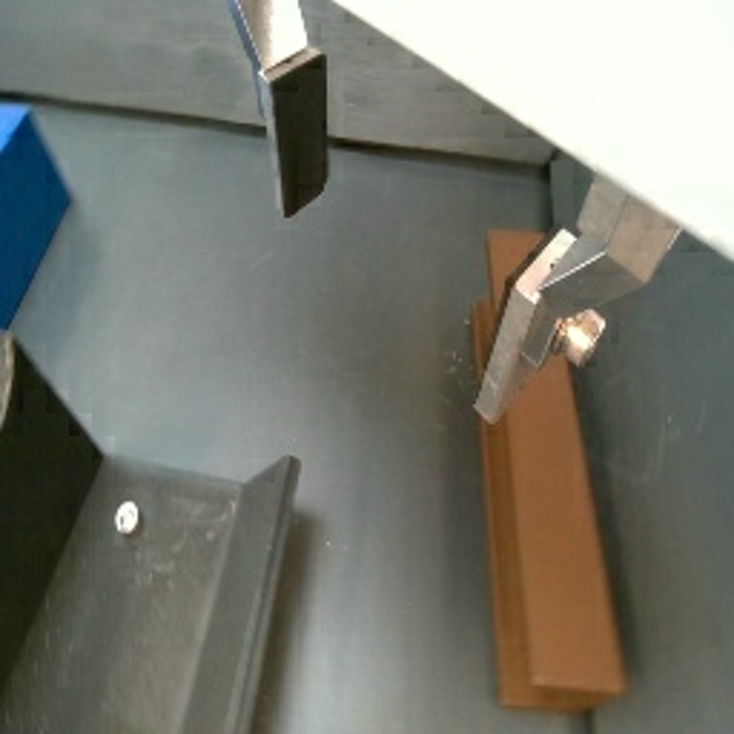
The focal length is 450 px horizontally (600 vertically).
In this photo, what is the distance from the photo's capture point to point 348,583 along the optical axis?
0.633ft

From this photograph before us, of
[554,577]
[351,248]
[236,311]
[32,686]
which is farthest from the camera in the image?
[351,248]

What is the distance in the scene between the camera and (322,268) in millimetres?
275

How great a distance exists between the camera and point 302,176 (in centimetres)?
16.4

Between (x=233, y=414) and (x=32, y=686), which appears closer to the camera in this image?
(x=32, y=686)

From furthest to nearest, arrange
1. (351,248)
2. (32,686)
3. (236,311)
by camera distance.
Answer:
1. (351,248)
2. (236,311)
3. (32,686)

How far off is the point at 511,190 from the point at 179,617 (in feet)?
0.897

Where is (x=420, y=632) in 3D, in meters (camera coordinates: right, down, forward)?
(0.025, 0.081, 0.184)

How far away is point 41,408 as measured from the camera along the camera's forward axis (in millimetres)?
173

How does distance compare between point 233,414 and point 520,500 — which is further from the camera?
point 233,414

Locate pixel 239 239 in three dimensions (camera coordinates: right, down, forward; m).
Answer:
(-0.076, -0.063, 0.287)

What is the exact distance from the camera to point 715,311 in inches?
7.28

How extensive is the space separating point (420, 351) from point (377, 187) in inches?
4.24

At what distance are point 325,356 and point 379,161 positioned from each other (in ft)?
0.438

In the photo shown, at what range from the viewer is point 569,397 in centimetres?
17.6

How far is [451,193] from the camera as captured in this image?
0.998 feet

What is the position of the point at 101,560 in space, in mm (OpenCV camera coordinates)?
(-110, 61, 190)

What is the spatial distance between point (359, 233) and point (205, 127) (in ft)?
0.488

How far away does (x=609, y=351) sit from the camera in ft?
0.698

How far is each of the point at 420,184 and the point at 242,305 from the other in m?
0.137

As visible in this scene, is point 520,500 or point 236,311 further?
point 236,311

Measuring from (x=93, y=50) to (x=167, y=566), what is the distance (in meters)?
0.312

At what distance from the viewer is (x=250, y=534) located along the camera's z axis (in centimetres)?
17.9
